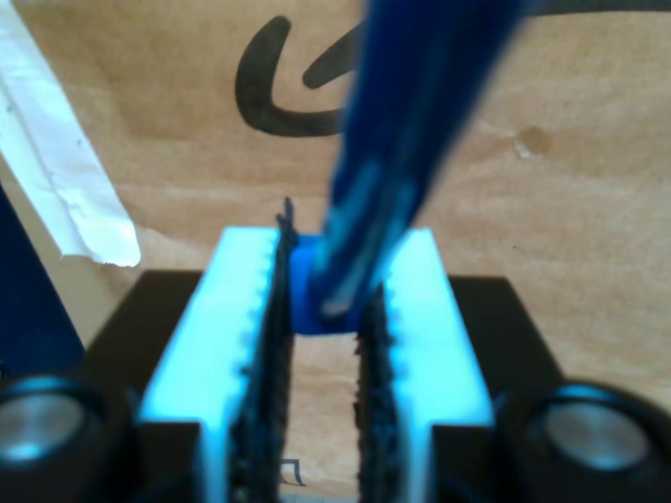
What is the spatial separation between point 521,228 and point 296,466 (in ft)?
0.72

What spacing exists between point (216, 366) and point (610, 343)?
28.2 cm

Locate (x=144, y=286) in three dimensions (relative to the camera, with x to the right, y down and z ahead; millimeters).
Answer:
(-29, 5, 93)

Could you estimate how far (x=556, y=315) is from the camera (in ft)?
1.01

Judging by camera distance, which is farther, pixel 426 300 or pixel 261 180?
pixel 261 180

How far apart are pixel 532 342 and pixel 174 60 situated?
0.20m

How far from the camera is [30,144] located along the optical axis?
28.0 centimetres

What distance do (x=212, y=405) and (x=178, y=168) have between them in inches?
8.72

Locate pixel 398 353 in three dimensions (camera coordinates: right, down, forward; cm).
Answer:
(0.7, 1.3, 7.7)

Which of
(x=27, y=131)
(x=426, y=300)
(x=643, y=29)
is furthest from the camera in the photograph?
(x=27, y=131)

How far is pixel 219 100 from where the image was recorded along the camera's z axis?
0.818 ft

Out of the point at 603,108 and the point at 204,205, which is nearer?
the point at 603,108

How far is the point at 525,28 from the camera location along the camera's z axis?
0.708ft

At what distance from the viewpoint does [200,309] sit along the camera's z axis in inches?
3.35

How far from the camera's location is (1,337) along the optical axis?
0.46 m

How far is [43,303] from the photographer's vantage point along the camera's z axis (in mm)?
422

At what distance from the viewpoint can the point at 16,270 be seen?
0.40 m
